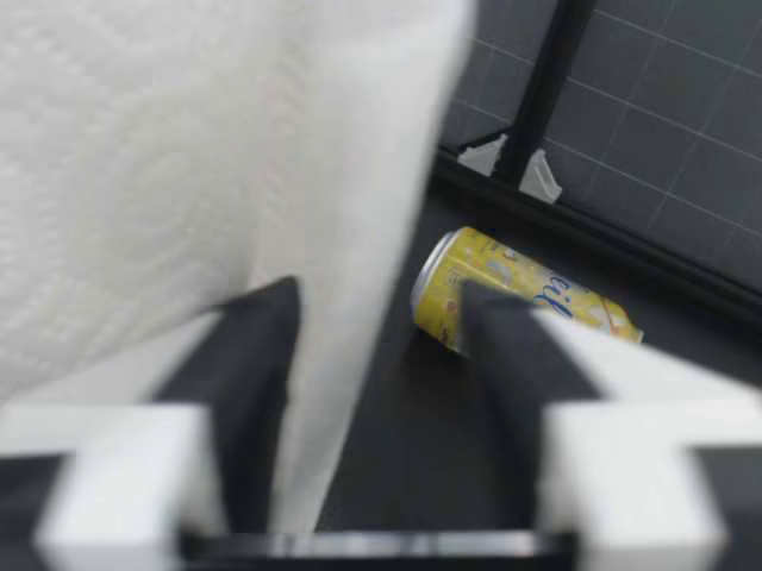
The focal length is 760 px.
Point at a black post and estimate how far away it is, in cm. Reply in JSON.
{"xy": [562, 32], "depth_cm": 50.9}
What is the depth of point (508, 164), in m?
0.568
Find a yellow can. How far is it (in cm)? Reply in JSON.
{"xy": [467, 255], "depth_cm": 41.8}
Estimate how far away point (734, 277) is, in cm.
55.1
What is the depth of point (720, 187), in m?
0.528
